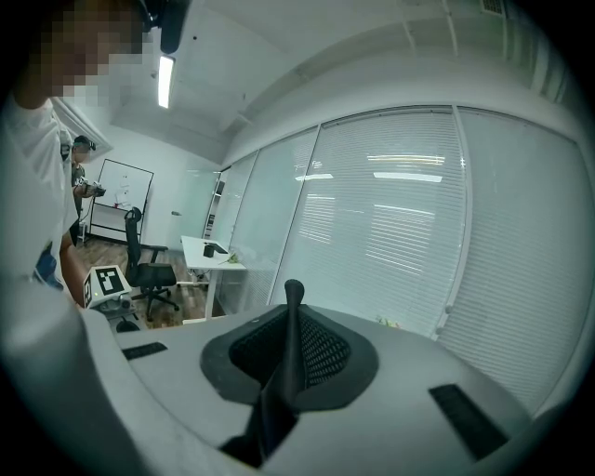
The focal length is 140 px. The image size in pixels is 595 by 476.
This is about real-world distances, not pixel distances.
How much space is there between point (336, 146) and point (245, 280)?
63.73 inches

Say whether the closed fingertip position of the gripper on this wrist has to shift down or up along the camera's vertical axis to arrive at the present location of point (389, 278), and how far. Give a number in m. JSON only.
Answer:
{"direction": "down", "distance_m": 0.173}

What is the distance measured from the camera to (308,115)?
139.8 centimetres

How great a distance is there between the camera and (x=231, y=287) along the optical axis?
1.71 m

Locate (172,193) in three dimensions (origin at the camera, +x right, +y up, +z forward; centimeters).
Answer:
(-308.3, 103.1, 271.6)

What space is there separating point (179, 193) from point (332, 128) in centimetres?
372.3

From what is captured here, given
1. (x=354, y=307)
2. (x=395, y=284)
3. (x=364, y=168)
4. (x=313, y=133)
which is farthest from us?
(x=313, y=133)

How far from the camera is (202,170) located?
3.17m

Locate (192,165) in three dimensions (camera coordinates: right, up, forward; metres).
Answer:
(-2.739, 1.851, 2.955)

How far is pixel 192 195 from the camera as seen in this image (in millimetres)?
3123

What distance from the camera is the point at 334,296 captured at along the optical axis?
82.9 cm

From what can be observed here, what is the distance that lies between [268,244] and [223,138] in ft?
13.38

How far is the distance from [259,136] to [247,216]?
1594 millimetres

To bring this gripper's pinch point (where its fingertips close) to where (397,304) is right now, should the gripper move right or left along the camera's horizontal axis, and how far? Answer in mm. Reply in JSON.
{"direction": "right", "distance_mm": 519}

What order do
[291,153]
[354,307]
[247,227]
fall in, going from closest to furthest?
[354,307]
[291,153]
[247,227]

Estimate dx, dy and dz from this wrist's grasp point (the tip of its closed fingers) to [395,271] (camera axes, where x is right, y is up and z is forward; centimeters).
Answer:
(51.8, -13.2, 52.8)

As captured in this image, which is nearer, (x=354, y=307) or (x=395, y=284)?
(x=395, y=284)

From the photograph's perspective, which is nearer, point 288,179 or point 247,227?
point 288,179

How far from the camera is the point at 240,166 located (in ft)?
7.98

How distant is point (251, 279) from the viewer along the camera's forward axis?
1.43m

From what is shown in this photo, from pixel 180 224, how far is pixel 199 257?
2.59 metres

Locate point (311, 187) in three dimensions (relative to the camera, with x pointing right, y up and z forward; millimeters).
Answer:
(120, 400, 1126)

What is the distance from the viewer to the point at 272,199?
4.764ft

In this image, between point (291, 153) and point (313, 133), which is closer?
point (313, 133)

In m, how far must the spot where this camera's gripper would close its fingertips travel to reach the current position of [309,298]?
0.93

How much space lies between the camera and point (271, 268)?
4.079 feet

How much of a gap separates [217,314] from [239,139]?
382.7cm
